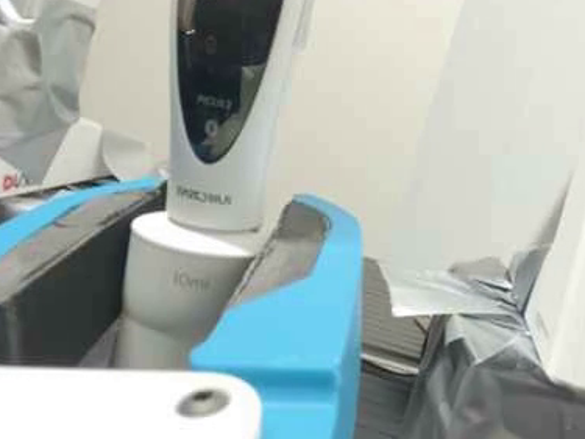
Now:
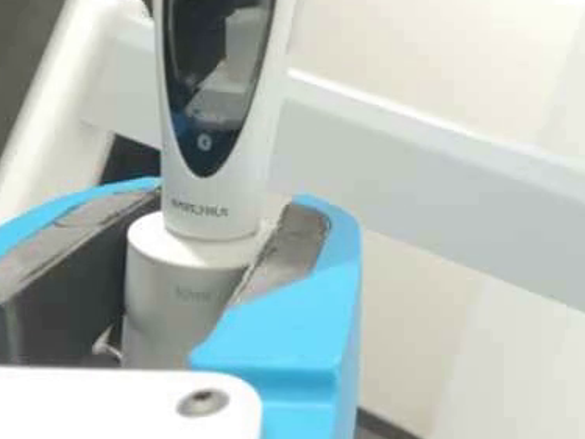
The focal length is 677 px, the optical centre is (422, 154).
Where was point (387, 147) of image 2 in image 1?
out of view
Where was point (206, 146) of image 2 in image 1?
moved
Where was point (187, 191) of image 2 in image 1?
moved
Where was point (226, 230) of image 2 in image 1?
moved
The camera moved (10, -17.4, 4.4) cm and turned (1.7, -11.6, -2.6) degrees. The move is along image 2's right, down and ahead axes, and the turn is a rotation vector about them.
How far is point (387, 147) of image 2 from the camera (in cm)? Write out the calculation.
In image 1: out of view, so can't triangulate
Depth ≈ 27.0 cm
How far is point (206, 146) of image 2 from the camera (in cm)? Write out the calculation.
In image 1: it moved, so can't triangulate
Depth ≈ 11.2 cm
